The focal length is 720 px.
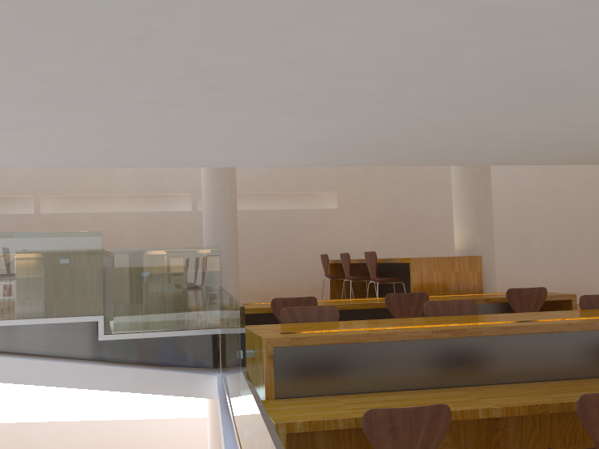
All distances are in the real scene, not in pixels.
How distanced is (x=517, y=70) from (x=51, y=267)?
19.6 feet

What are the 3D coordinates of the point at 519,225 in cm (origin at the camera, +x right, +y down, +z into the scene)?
(305, 2, 1010)

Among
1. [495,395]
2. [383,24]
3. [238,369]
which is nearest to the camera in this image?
[383,24]

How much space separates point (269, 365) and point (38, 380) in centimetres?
339

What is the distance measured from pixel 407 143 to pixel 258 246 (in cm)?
912

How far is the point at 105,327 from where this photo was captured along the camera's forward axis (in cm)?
645

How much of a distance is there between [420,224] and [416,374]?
747 centimetres

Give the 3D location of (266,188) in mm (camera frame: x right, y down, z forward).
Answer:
(-496, -536, 10670)

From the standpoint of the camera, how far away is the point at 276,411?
3.37m

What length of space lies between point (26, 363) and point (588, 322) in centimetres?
458

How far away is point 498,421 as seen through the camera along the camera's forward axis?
3891 millimetres

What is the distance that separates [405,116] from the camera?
1.23 metres

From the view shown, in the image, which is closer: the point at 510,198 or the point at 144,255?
the point at 144,255

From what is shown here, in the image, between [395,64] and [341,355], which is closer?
[395,64]

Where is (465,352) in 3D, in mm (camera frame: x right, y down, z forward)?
(895, 689, 3923)

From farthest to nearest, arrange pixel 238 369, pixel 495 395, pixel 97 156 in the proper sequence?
pixel 238 369, pixel 495 395, pixel 97 156

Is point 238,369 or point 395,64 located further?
point 238,369

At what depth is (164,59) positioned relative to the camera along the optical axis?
0.83 meters

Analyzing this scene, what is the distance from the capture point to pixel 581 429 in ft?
13.1

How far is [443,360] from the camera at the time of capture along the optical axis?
3.89 m

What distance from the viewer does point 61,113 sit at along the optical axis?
1.10 metres

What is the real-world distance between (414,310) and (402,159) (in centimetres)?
447

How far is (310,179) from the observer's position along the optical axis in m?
10.8
